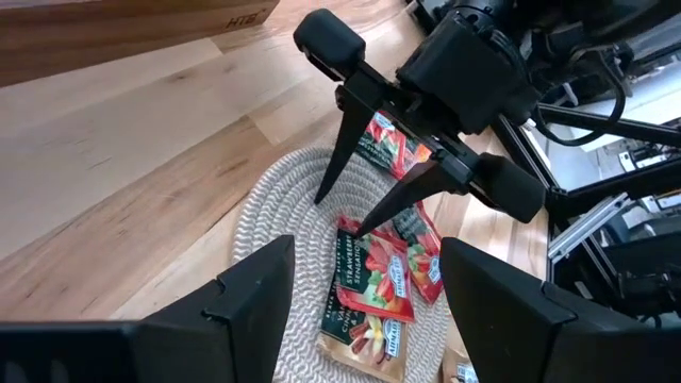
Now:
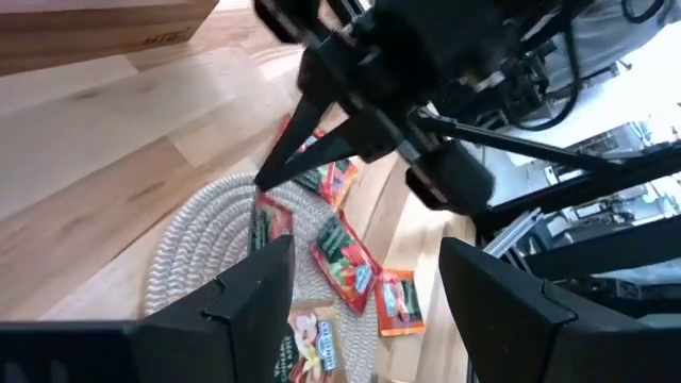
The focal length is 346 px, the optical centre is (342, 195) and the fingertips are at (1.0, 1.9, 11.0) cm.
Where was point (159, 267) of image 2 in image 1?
[241, 238]
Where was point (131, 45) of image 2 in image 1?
[215, 28]
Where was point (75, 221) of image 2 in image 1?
[176, 193]
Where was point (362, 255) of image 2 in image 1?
[437, 245]
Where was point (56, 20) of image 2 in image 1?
[158, 5]
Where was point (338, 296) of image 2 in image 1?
[411, 280]
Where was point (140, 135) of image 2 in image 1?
[225, 115]
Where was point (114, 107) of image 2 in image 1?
[202, 89]
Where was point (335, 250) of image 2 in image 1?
[410, 235]
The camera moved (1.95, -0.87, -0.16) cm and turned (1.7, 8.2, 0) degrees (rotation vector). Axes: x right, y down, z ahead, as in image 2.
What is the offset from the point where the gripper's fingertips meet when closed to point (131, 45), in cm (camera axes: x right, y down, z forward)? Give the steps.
Same point in image 1: (215, 28)
Lens distortion: small
Without the rotation = (215, 28) rotated by (-1.7, -8.2, 0) degrees = (158, 30)
Disparity in x = 158 − 131 = 27 px
Pixels from centre = 158 − 342 = -184 px
Depth = (focal length × move right − pixels from centre × move ahead) ÷ disparity = (346 × 1.95 − (-184) × (-0.16)) ÷ 27 = (674.7 − 29.44) ÷ 27 = 645.26 ÷ 27 = 23.9 cm
Right of the camera ≈ -14.8 cm
Down from the camera ≈ -10.5 cm
Offset = (right, down, depth) − fingertips = (-14.8, -10.5, 23.9) − (1.0, 1.9, 11.0) = (-15.8, -12.4, 12.9) cm
If I closed now, would that point be between the fingertips? no
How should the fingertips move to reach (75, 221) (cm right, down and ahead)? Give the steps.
Same point in image 1: (176, 193)
Lens distortion: small
Without the rotation = (176, 193) rotated by (-1.7, -8.2, 0) degrees = (110, 204)
Disparity in x = 110 − 75 = 35 px
Pixels from centre = 110 − 342 = -232 px
Depth = (focal length × move right − pixels from centre × move ahead) ÷ disparity = (346 × 1.95 − (-232) × (-0.16)) ÷ 35 = (674.7 − 37.12) ÷ 35 = 637.58 ÷ 35 = 18.2 cm
Right of the camera ≈ -14.3 cm
Down from the camera ≈ 1.4 cm
Offset = (right, down, depth) − fingertips = (-14.3, 1.4, 18.2) − (1.0, 1.9, 11.0) = (-15.3, -0.5, 7.2) cm
If I closed now, would that point be between the fingertips? no
